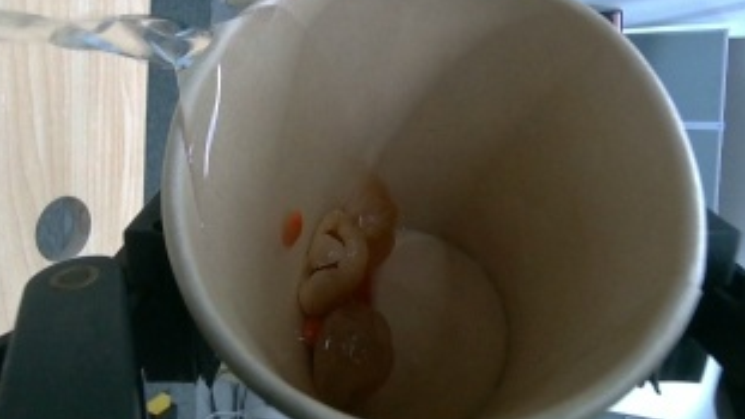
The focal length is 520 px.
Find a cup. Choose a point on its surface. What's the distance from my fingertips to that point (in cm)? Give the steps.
Where the fingertips would meet: pixel (401, 168), depth ≈ 11.2 cm
Cup: pixel (422, 73), depth ≈ 11.2 cm
Ahead = object depth - fingertip depth = 11.2 - 11.2 = 0.0 cm
Right of the fingertips ≈ 0.5 cm
Down from the fingertips ≈ -2.1 cm
Distance = √(ahead² + right² + down²) = √(0.0² + 0.5² + (-2.1)²) = 2.2 cm
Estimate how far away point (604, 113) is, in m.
0.086
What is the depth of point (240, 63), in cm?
8.3
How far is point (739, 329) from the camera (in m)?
0.066
